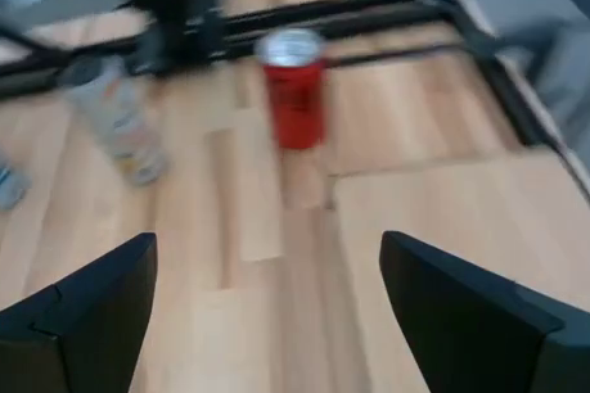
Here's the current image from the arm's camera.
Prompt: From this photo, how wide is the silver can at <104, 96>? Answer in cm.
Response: That'd be about 6 centimeters.

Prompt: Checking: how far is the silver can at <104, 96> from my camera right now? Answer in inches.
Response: I'd say 15 inches.

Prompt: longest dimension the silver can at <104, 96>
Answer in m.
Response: It measures roughly 0.15 meters.

